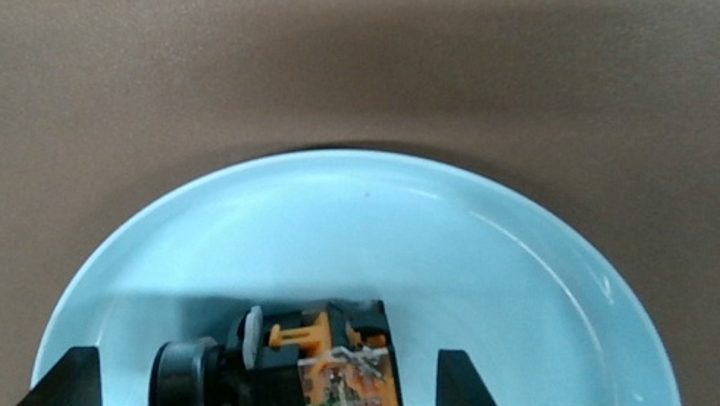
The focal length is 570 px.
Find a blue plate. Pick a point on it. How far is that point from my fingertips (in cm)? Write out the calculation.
Where the fingertips would meet: at (268, 380), depth ≈ 16.4 cm
Blue plate: at (478, 272), depth ≈ 16.2 cm
Forward = object depth − fingertip depth = 16.2 − 16.4 = -0.2 cm
Right of the fingertips ≈ 6.0 cm
Down from the fingertips ≈ -3.2 cm
Straight-line distance = √(forward² + right² + down²) = √((-0.2)² + 6.0² + (-3.2)²) = 6.8 cm
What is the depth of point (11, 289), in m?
0.181
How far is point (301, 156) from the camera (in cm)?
14.9
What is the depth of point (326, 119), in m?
0.161
